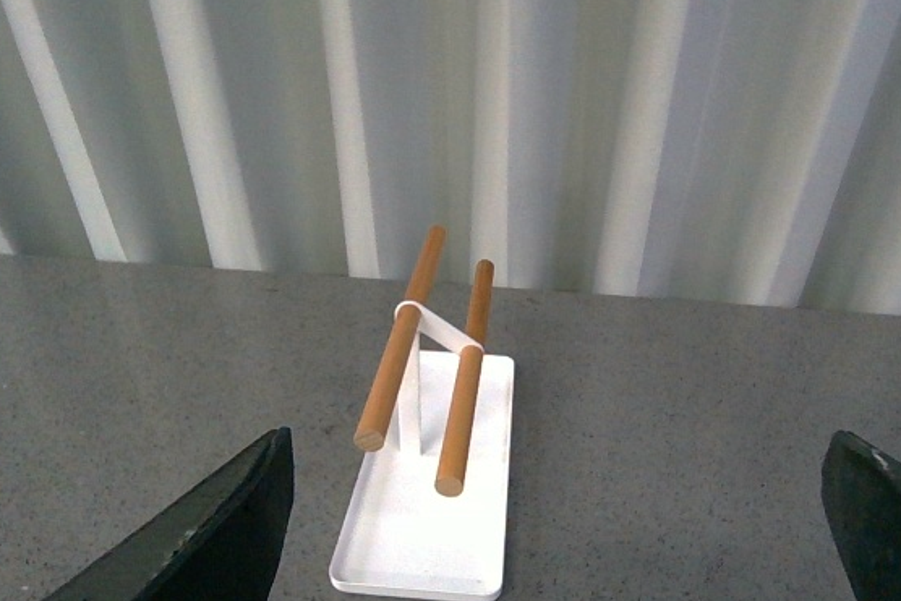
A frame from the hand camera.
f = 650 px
### Say whether the white tray at (431, 556) is left of the gripper. True or false?
True

### Compute the distance along the gripper's forward axis from the finger tips to the white tray at (431, 556). Roughly is fine.
Roughly 0.20 m

### Where does the white tray at (431, 556) lie vertically with respect to the gripper's line of approach, according to the wrist camera? Roughly is fine.
0.26 m down

